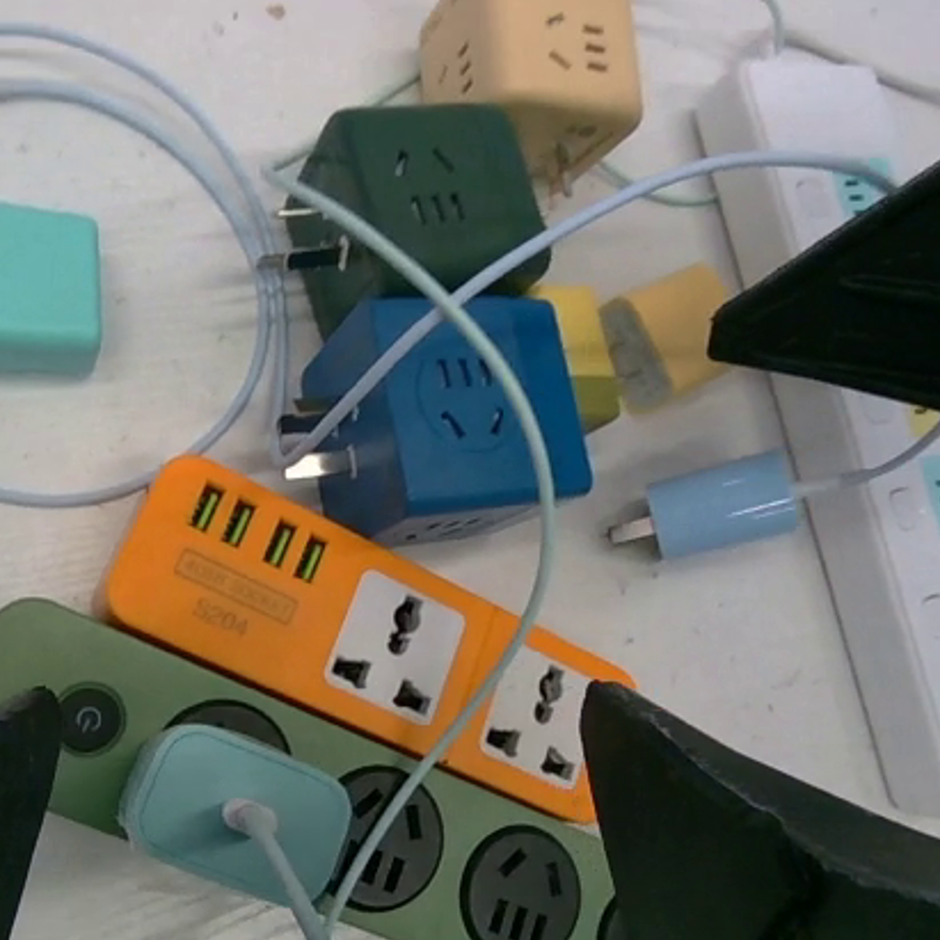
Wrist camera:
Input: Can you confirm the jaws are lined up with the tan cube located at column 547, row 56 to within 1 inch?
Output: No
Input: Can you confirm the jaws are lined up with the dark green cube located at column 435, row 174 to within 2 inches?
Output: Yes
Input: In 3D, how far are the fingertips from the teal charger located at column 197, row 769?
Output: 4.2 centimeters
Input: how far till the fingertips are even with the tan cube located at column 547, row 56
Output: 21.4 centimeters
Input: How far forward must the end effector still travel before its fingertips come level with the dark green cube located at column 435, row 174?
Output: 16.2 centimeters
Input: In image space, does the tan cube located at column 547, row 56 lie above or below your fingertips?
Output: Above
